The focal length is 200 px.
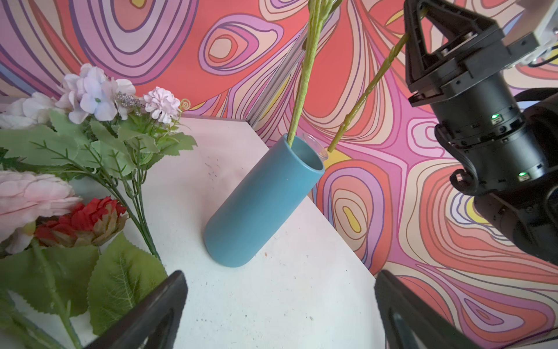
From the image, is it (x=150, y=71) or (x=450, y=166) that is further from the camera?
(x=450, y=166)

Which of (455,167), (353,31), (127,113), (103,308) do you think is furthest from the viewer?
(353,31)

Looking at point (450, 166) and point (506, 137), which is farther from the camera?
point (450, 166)

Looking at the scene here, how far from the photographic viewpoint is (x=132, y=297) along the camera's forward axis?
19.1 cm

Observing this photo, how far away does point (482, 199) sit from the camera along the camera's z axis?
23.3cm

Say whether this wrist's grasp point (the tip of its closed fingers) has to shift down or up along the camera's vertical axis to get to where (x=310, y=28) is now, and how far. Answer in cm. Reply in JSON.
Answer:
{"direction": "up", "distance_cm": 17.2}

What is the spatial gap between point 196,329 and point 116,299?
105 millimetres

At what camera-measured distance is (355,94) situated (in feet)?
2.015

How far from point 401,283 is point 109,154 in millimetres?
306

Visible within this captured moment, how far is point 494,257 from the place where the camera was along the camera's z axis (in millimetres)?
514

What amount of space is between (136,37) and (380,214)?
743 mm

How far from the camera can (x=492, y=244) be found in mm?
511

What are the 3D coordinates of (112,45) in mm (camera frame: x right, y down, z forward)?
(-297, -207, 342)

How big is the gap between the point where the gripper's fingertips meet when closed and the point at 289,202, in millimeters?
159

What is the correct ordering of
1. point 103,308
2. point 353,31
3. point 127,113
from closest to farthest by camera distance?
point 103,308 → point 127,113 → point 353,31

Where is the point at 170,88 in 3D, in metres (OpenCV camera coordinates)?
(-0.269, -0.189, 0.473)

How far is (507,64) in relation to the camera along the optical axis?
0.515 ft

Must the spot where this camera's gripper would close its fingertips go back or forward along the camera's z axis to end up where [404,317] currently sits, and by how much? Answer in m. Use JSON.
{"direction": "back", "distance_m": 0.021}

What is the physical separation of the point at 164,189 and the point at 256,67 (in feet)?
1.519

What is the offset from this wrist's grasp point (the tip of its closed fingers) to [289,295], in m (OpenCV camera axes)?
(0.016, 0.165, 0.270)

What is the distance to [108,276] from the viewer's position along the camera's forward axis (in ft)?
0.610

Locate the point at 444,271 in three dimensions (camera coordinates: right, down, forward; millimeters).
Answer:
(481, 275, 571)

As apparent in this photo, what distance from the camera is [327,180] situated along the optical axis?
27.48 inches

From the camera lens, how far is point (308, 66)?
18.7 cm

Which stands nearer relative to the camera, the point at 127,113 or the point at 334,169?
the point at 127,113

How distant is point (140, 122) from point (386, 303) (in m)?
0.278

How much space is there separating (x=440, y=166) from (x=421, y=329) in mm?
619
